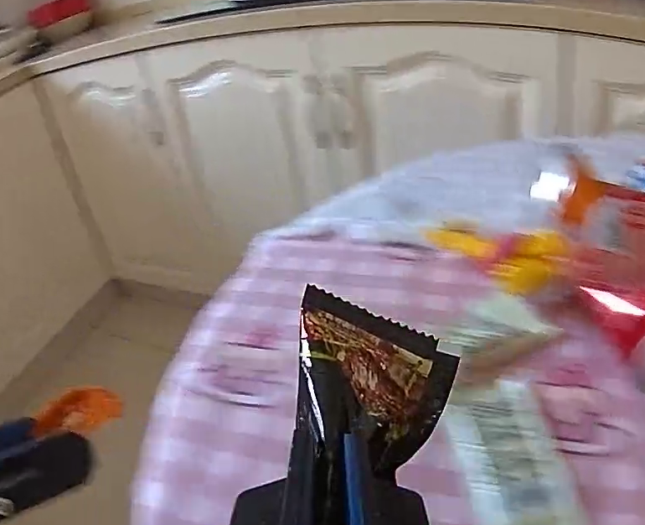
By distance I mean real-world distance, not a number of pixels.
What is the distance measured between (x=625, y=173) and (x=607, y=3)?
0.506 meters

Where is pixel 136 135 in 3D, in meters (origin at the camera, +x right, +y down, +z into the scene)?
(-0.429, -0.301, 1.125)

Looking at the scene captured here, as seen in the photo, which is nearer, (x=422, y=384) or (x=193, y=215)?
(x=422, y=384)

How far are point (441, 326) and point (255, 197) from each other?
870 millimetres

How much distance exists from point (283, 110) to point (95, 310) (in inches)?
36.20

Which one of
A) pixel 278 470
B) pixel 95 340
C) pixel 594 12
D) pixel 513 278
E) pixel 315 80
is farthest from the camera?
pixel 95 340

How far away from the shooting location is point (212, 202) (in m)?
1.153

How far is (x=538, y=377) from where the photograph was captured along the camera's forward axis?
22.3cm

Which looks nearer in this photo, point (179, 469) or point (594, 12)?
point (179, 469)

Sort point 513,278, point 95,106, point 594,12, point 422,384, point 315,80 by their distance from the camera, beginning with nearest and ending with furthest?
point 422,384, point 513,278, point 594,12, point 315,80, point 95,106

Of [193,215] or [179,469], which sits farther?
[193,215]

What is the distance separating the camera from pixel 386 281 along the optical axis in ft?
0.976

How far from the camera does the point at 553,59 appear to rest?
2.202 feet

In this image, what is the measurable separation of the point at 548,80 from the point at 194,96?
2.187ft

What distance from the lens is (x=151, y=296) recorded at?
1529 mm

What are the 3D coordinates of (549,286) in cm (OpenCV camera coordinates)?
(11.8, 1.0, 25.0)

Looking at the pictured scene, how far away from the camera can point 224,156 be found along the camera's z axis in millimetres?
1058

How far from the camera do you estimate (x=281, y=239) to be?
35.4cm

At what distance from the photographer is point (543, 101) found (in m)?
0.717

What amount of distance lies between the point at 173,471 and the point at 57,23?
179.4 centimetres

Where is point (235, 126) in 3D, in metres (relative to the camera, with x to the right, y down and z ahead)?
(-0.171, -0.273, 0.998)

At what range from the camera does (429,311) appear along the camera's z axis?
272 millimetres

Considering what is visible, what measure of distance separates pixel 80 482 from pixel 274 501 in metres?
0.084
